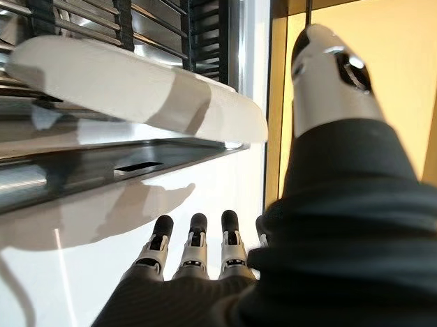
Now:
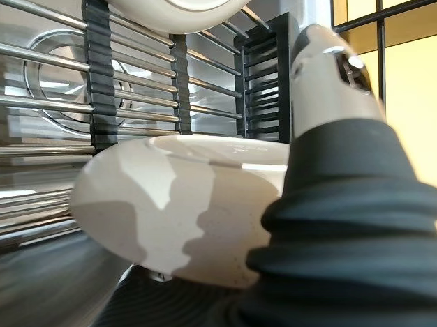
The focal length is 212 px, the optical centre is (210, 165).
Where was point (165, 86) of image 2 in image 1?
[105, 5]
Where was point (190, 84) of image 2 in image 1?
[132, 10]
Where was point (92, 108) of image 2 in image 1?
[30, 11]
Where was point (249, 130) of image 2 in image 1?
[193, 69]
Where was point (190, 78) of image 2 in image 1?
[133, 4]
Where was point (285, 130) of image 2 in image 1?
[223, 71]
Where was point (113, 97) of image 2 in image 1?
[51, 5]
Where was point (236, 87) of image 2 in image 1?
[182, 26]
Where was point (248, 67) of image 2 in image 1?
[194, 7]
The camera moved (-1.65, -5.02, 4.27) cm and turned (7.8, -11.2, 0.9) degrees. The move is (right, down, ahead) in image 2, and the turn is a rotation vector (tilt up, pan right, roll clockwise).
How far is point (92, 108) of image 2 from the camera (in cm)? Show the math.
In image 1: (30, 11)
Lens distortion: small
With the camera's turn undone = (30, 11) rotated by (-7.8, 11.2, -0.9) degrees = (100, 68)
Parallax in y = 68 - 108 = -40 px
Pixels from centre = 68 - 165 = -97 px
Depth = (focal length * move down - pixels from centre * move ahead) / parallax = (212 * (-5.02) - (-97) * 4.27) / (-40) = (-1064.24 - (-414.19)) / (-40) = -650.05 / (-40) = 16.3 cm
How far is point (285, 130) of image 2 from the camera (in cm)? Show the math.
In image 1: (223, 71)
Lens distortion: small
With the camera's turn undone = (223, 71) rotated by (-7.8, 11.2, -0.9) degrees = (263, 101)
Parallax in y = 101 - 130 = -29 px
Pixels from centre = 101 - 165 = -64 px
Depth = (focal length * move down - pixels from centre * move ahead) / parallax = (212 * (-5.02) - (-64) * 4.27) / (-29) = (-1064.24 - (-273.28)) / (-29) = -790.96 / (-29) = 27.3 cm
